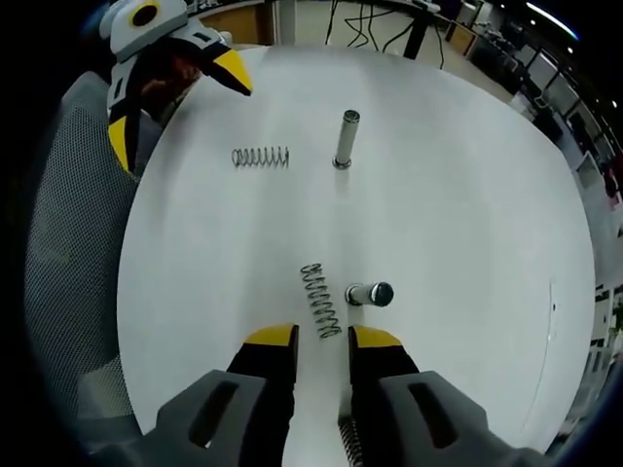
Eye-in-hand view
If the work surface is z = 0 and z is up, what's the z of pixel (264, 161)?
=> Its height is 0.0 centimeters.
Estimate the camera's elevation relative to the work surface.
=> The camera is at 15.0 centimeters.
